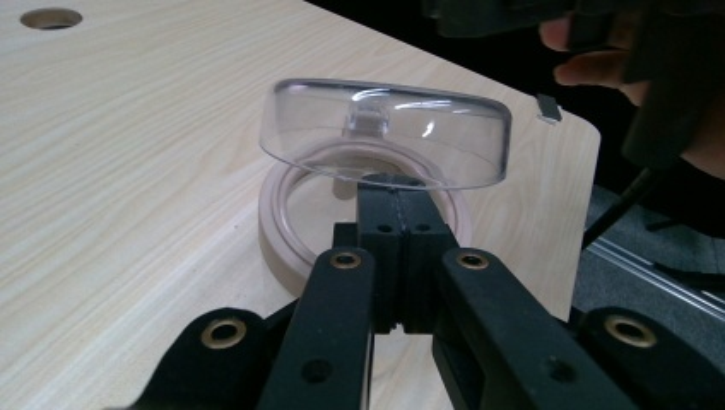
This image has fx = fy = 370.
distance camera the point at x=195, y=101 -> 31.3 cm
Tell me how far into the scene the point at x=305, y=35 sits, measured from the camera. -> 42.7 cm
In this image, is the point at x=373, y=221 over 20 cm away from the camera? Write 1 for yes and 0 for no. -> 0
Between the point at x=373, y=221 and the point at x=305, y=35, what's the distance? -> 39.9 cm
